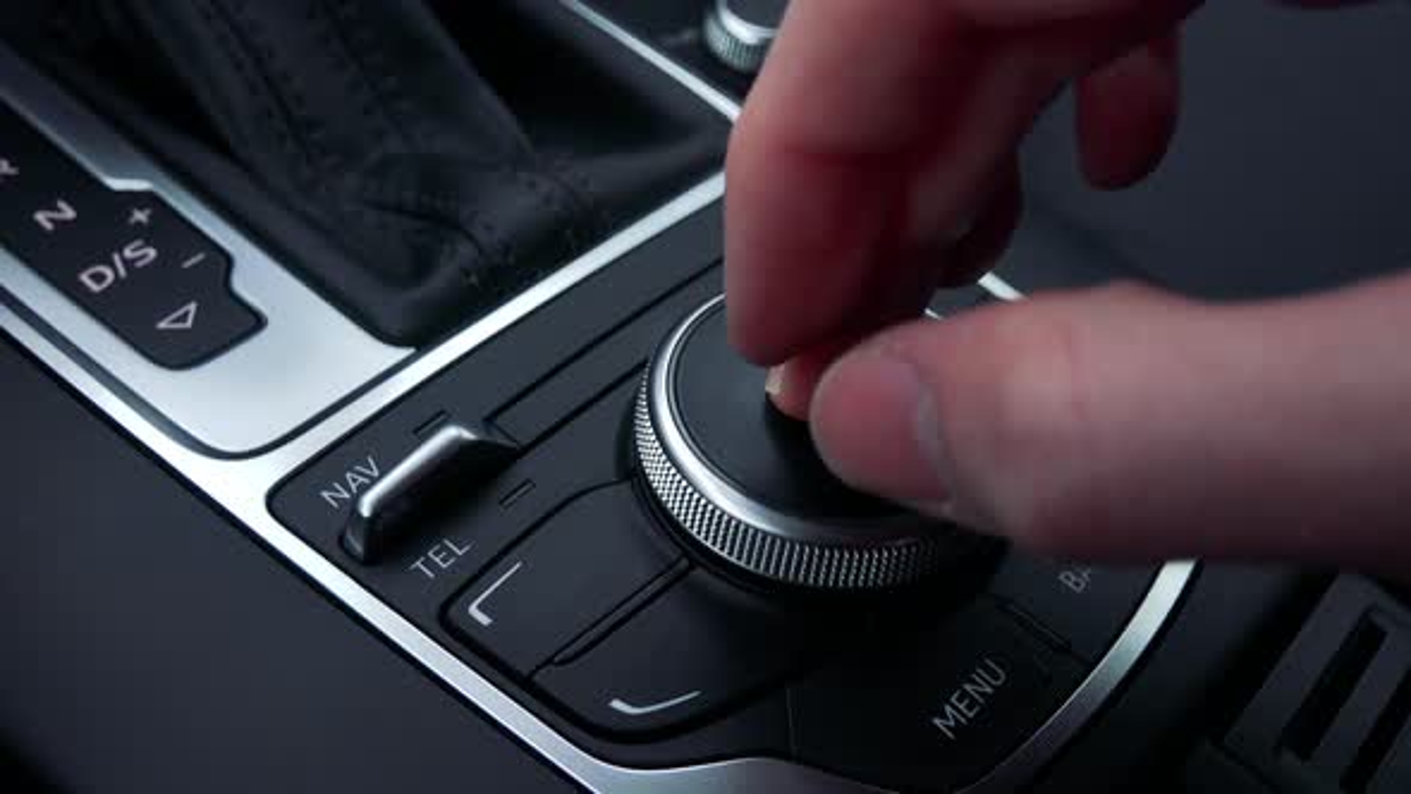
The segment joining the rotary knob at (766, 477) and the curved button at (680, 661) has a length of 2.6 cm.
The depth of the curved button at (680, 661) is 29.9 cm.
